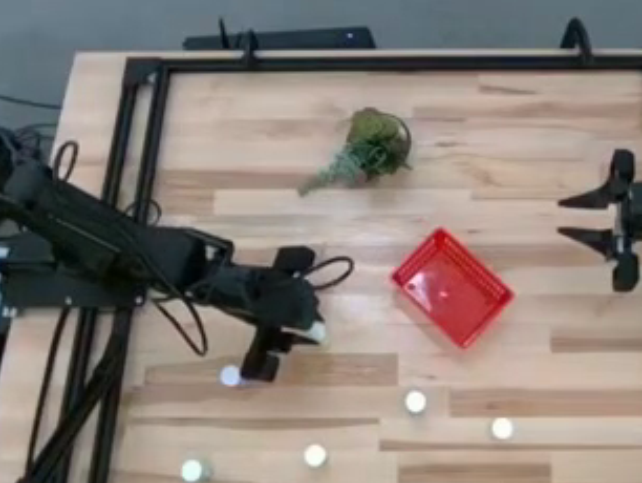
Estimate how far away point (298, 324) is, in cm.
83.3
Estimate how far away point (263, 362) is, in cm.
84.7
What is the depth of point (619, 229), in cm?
89.1
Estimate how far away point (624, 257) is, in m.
0.85
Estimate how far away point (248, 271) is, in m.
0.76
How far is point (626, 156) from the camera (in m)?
0.90
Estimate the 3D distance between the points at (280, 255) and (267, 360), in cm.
15.0
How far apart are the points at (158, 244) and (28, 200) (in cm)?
14.5
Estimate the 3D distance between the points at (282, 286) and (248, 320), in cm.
10.6
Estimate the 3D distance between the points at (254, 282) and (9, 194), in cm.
26.7
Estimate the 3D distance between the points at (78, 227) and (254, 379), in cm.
29.2
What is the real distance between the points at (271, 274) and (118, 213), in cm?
18.2
